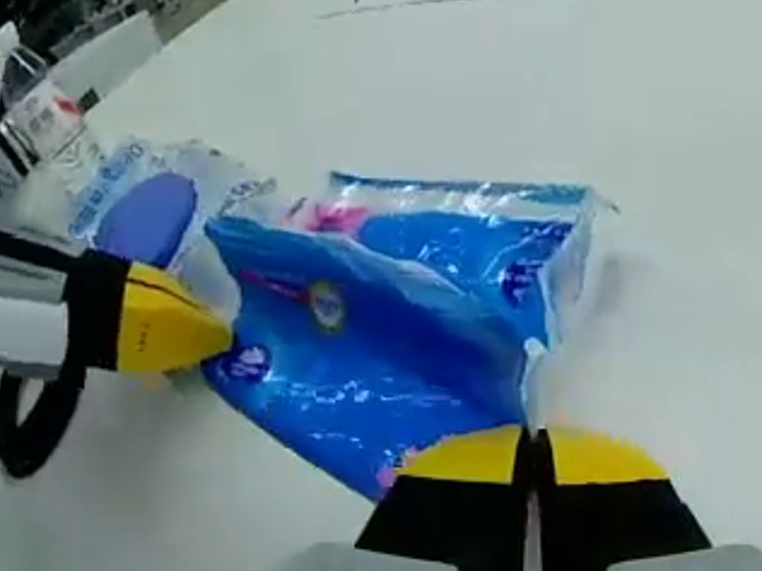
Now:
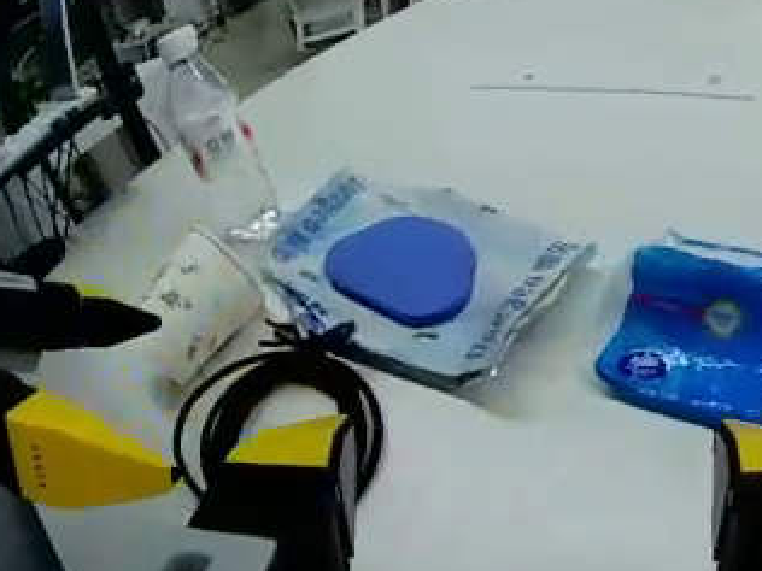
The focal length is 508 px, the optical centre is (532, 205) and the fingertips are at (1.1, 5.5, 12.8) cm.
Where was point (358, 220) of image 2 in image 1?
[128, 185]
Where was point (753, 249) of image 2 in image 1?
[439, 180]
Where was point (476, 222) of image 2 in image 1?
[204, 170]
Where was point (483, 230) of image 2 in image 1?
[207, 177]
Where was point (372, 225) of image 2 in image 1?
[133, 188]
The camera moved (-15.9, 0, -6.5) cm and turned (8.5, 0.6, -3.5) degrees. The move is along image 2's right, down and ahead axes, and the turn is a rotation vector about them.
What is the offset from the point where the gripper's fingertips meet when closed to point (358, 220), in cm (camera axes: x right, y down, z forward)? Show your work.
Match in image 1: (128, 185)
Lens distortion: too large to triangulate
Depth ≈ 34.0 cm
Right of the camera ≈ -12.2 cm
Down from the camera ≈ 1.1 cm
Offset = (right, down, depth) − fingertips = (-12.2, 1.1, 34.0) − (1.1, 5.5, 12.8) = (-13.3, -4.4, 21.2) cm
Between the fingers? no
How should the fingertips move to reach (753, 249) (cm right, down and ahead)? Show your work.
Match in image 1: (439, 180)
Lens distortion: noticeable, but triangulation still works here
Corrected for the turn = (439, 180) rotated by (-8.5, -0.6, 3.5) degrees = (433, 250)
Parallax in x = 433 − 753 = -320 px
Pixels from centre = 433 − 532 = -99 px
Depth = (focal length × move right − pixels from centre × move ahead) ÷ parallax = (508 × (-15.9) − (-99) × (-6.5)) ÷ (-320) = (-8077.2 − 643.5) ÷ (-320) = -8720.7 ÷ (-320) = 27.3 cm
Right of the camera ≈ 12.7 cm
Down from the camera ≈ 2.5 cm
Offset = (right, down, depth) − fingertips = (12.7, 2.5, 27.3) − (1.1, 5.5, 12.8) = (11.6, -3.0, 14.5) cm
Between the fingers? no
